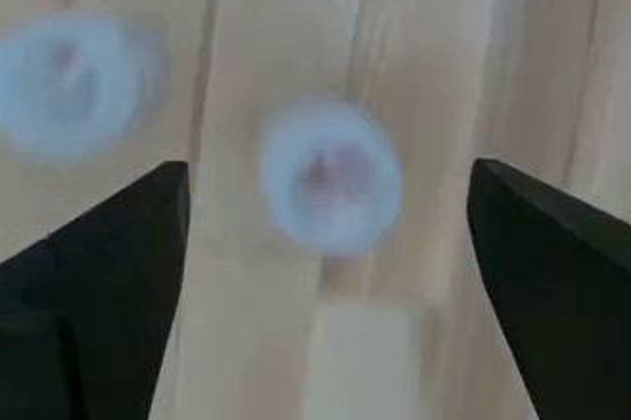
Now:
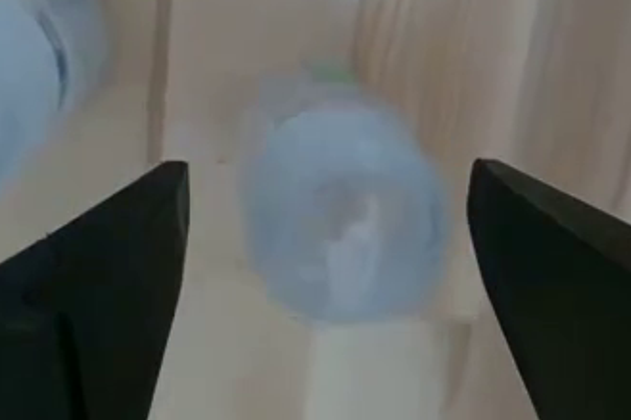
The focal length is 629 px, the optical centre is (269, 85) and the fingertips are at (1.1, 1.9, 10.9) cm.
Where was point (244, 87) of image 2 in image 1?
[264, 111]
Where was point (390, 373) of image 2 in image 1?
[374, 354]
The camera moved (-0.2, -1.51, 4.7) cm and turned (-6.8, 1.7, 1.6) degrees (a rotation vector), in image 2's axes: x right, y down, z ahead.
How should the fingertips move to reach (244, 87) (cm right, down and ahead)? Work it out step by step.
Same point in image 1: (264, 111)
Lens distortion: small
With the camera's turn undone = (264, 111) rotated by (6.8, -1.7, -1.6) degrees = (245, 37)
Shift in y = 37 − 87 = -50 px
Pixels from centre = 37 − 85 = -48 px
Depth = (focal length × move down − pixels from centre × move ahead) / shift = (629 × (-1.51) − (-48) × 4.7) / (-50) = (-949.79 − (-225.6)) / (-50) = -724.19 / (-50) = 14.5 cm
Right of the camera = (x − centre x) × depth / focal length = (244 − 269) × 14.5 / 629 = -0.6 cm
Down from the camera = (y − centre y) × depth / focal length = (87 − 85) × 14.5 / 629 = 0.0 cm
From the fingertips = (right, down, depth) − fingertips = (-0.6, 0.0, 14.5) − (1.1, 1.9, 10.9) = (-1.7, -1.9, 3.6) cm
Between the fingers? no
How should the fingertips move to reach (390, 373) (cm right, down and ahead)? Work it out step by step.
Same point in image 1: (374, 354)
Lens distortion: small
With the camera's turn undone = (374, 354) rotated by (6.8, -1.7, -1.6) degrees = (357, 266)
Shift in y = 266 − 373 = -107 px
Pixels from centre = 266 − 85 = 181 px
Depth = (focal length × move down − pixels from centre × move ahead) / shift = (629 × (-1.51) − 181 × 4.7) / (-107) = (-949.79 − 850.7) / (-107) = -1800.49 / (-107) = 16.8 cm
Right of the camera = (x − centre x) × depth / focal length = (390 − 269) × 16.8 / 629 = 3.2 cm
Down from the camera = (y − centre y) × depth / focal length = (373 − 85) × 16.8 / 629 = 7.7 cm
From the fingertips = (right, down, depth) − fingertips = (3.2, 7.7, 16.8) − (1.1, 1.9, 10.9) = (2.1, 5.8, 5.9) cm
Between the fingers? no
